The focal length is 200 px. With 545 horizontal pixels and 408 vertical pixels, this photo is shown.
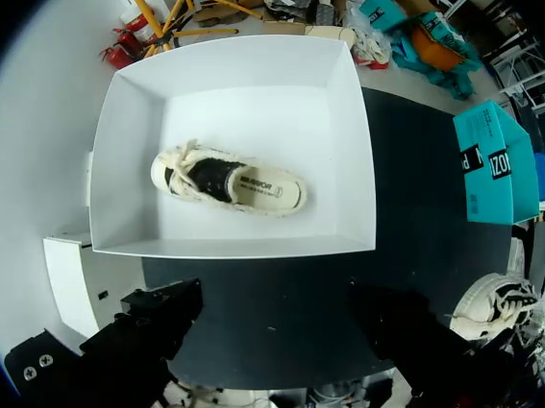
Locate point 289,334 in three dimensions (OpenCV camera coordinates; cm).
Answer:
(3.4, 25.4, 33.7)

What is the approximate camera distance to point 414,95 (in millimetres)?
1130

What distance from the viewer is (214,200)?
0.263 metres

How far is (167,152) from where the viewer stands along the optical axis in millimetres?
286

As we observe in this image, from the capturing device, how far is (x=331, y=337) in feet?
1.104

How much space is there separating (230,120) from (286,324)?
399 millimetres

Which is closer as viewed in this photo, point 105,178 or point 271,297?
point 105,178

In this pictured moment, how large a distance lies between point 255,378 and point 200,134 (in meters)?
0.533

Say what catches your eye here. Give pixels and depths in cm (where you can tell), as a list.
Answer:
- white box (115, 149): 25.8 cm
- teal shoebox (494, 163)

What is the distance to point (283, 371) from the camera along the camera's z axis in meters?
0.333

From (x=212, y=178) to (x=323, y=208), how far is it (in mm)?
190

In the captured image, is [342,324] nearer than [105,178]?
No

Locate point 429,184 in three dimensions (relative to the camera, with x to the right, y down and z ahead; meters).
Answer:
(0.345, -0.046, 0.349)

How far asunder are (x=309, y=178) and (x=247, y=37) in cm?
25.2

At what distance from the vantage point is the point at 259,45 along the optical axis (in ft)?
0.761

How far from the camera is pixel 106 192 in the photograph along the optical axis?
23.9 cm

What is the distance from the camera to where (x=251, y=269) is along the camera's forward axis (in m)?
0.341
